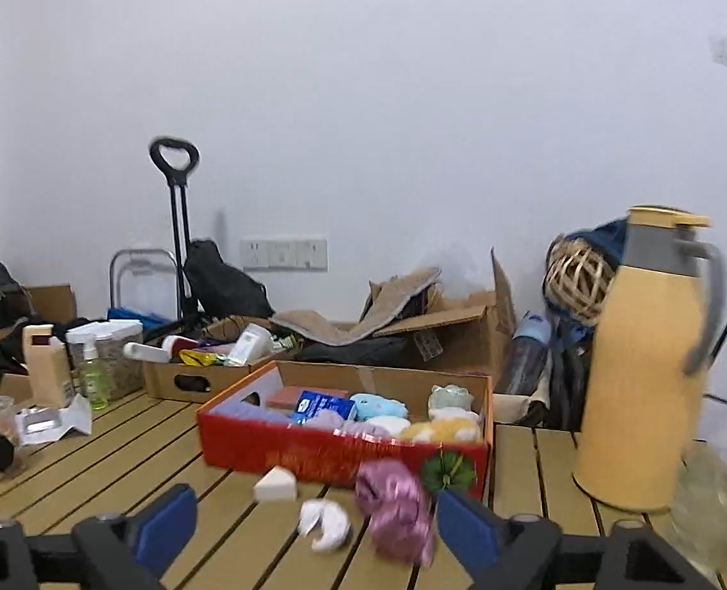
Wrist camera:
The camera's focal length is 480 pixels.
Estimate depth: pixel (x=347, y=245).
Close to 128cm.

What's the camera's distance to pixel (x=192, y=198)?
Somewhere near 137cm.

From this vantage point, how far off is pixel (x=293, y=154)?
Depth: 129cm.

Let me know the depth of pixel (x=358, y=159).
Pixel (x=358, y=159) sits about 125cm away.

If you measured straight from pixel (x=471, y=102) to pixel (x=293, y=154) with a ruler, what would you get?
Best guess: 50cm.

